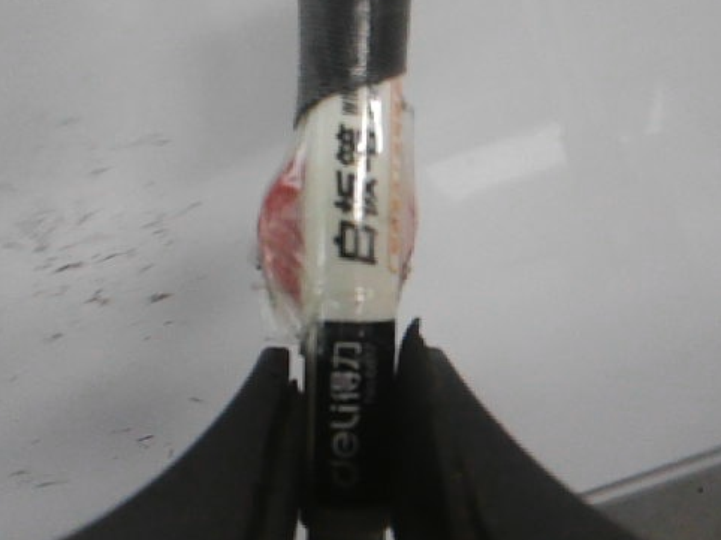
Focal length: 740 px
1. Locate a black-and-white marker and estimate the distance from the camera (centimeters).
x=355, y=217, 10.5 centimetres
2. What distance separates the point at x=147, y=335 from the camera?
26.5 centimetres
